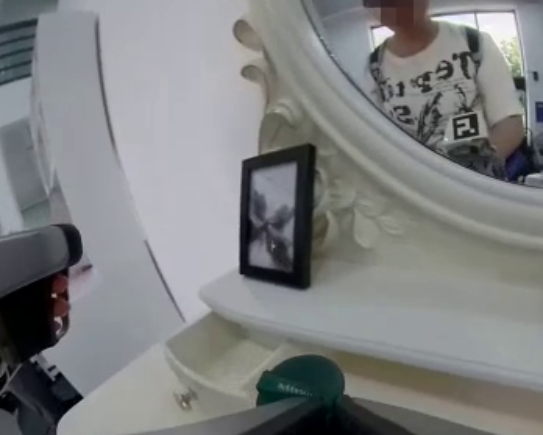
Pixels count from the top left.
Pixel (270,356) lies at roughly 7.5 inches from the camera.
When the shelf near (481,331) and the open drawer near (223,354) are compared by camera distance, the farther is the open drawer.
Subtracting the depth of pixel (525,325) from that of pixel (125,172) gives 36.0 inches.
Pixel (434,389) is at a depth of 6.0 inches.
